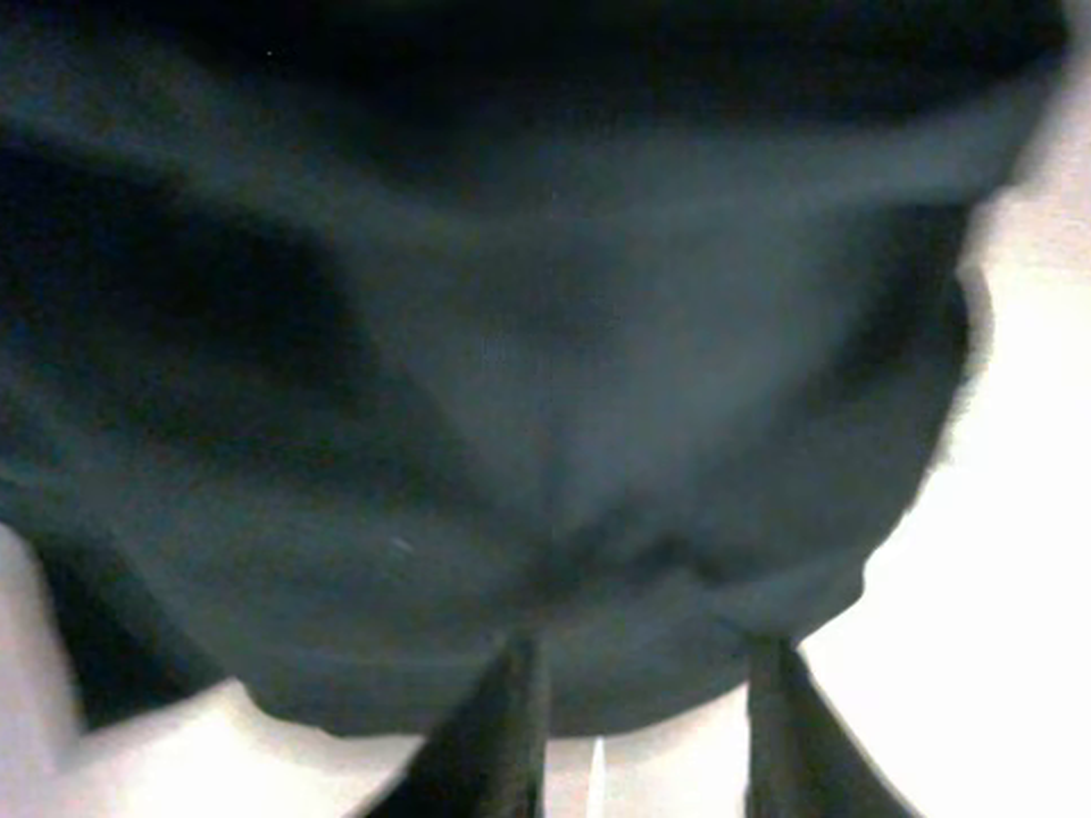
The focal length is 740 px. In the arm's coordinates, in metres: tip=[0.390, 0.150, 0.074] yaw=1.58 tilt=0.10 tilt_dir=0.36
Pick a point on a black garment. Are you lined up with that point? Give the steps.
Black garment: at (435, 310)
Going straight down, the gripper lands at: (608, 409)
Offset right in the image ≈ -0.035 m
Offset up in the image ≈ 0.020 m
Image right, in the arm's axes = (cos(yaw), sin(yaw)) = (cos(1.58), sin(1.58)) = (-0.009, 1.000)
Image up, in the arm's axes = (-sin(yaw), cos(yaw)) = (-1.000, -0.009)
Move = offset right × image right + offset up × image up = -0.035 × (-0.009, 1.000) + 0.020 × (-1.000, -0.009) = (-0.020, -0.035) m
Target = tip + move = (0.390, 0.150) + (-0.020, -0.035) = (0.370, 0.115) m
Distance to move = √((-0.020)² + (-0.035)²) = 0.040 m
Lined up (within 0.02 m)? 0.040 ≥ 0.02, so no
